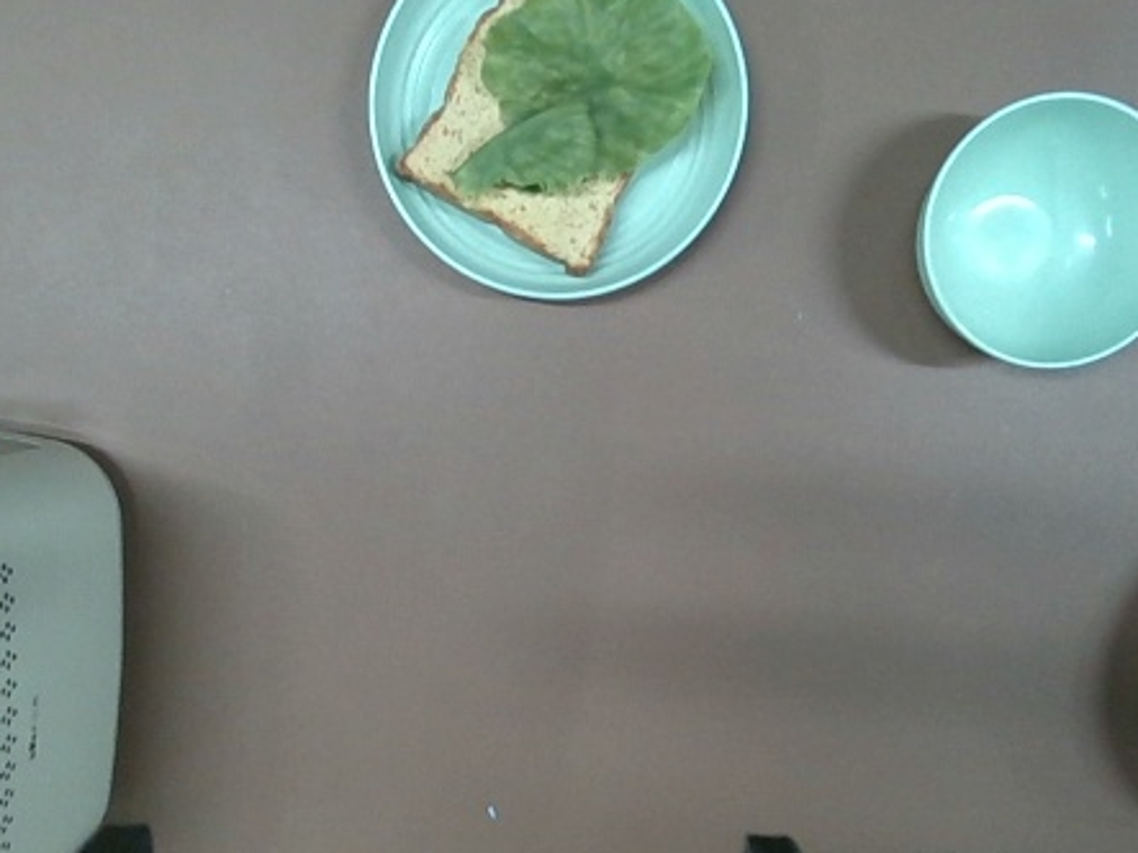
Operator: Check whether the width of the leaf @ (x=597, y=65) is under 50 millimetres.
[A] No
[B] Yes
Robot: [A] No
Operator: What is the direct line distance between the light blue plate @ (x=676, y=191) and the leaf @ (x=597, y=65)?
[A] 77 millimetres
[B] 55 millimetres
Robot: [A] 77 millimetres
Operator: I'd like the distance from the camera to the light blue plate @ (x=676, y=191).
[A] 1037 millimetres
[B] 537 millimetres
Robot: [B] 537 millimetres
